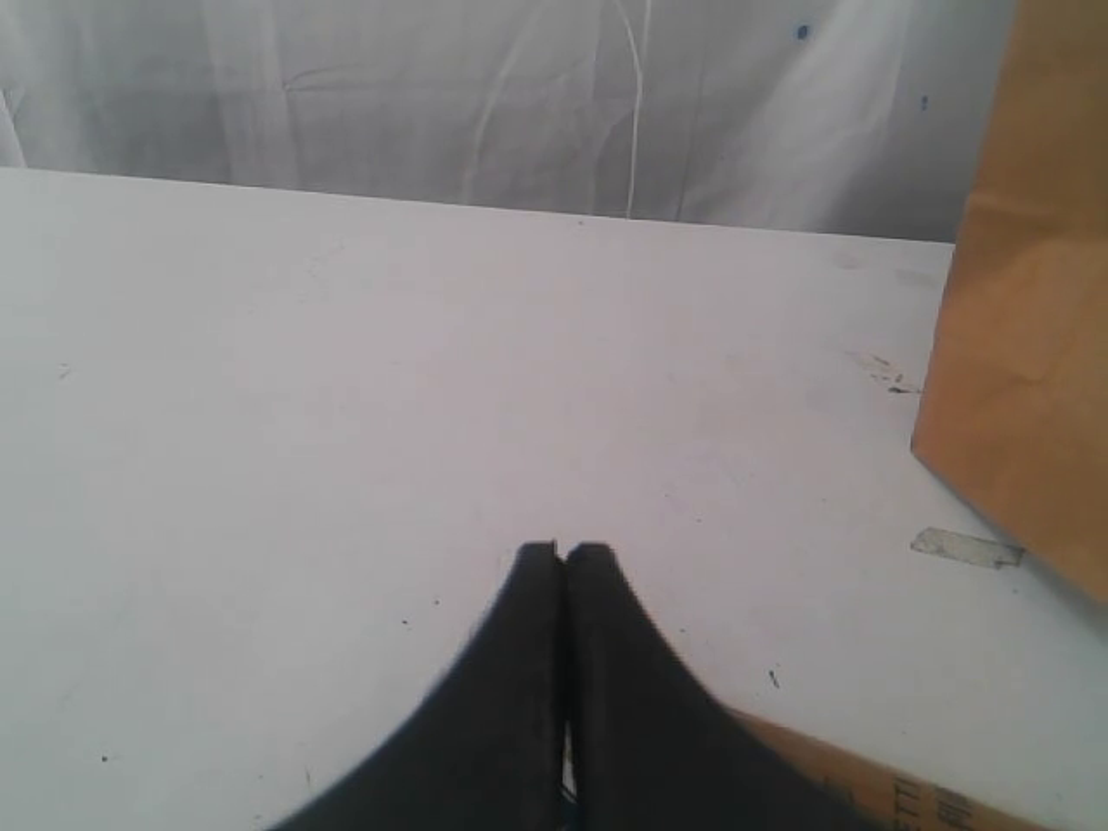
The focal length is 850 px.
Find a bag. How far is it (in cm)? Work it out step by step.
Position in the image: (1032, 312)
Edges: (1010, 35), (1010, 535)
Apparent size = 535 - 35 = 500 px
Actual size ≈ 22.7 cm
Depth = focal length · actual size / apparent size = 850 · 22.7 / 500 = 38.6 cm
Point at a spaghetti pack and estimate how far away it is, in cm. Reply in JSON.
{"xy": [866, 788], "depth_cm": 26.2}
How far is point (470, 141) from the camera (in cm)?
78.5
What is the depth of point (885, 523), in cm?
41.2
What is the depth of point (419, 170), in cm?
80.0
